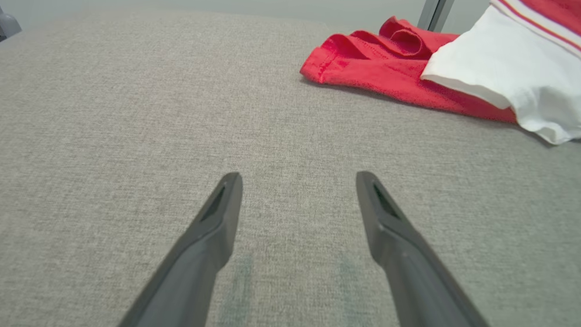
The camera depth at point (187, 71) is 0.241 metres.
The camera depth at point (538, 167) is 0.182 metres.
The camera depth at point (500, 76) is 0.195 metres.
The camera depth at point (365, 157) is 0.181 metres.
The camera depth at point (3, 297) is 0.126 metres.
The camera depth at point (204, 178) is 0.167 metres.
Taking depth into account, point (500, 76) and point (3, 297) are 0.308 metres apart.
From the lens, point (42, 157) is about 0.174 metres away.
